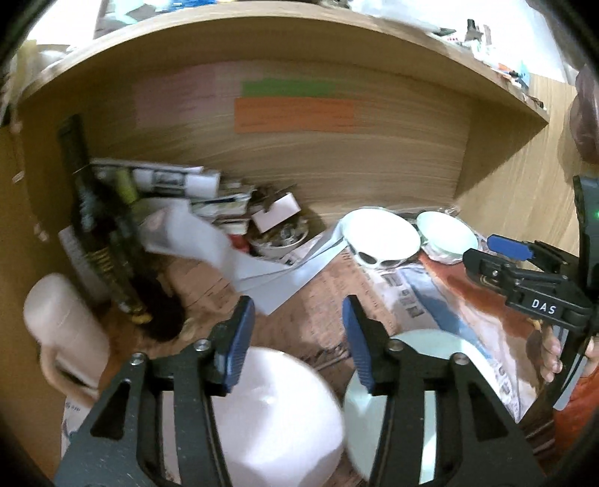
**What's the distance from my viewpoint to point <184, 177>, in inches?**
9.6 inches.

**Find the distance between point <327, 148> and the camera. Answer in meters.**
I'd say 0.388 meters.

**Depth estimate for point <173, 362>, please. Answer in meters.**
It's roughly 0.066 meters from the lens.

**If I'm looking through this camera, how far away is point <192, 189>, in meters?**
Depth: 0.256 meters.

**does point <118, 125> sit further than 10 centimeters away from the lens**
yep

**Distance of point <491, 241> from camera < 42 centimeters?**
yep

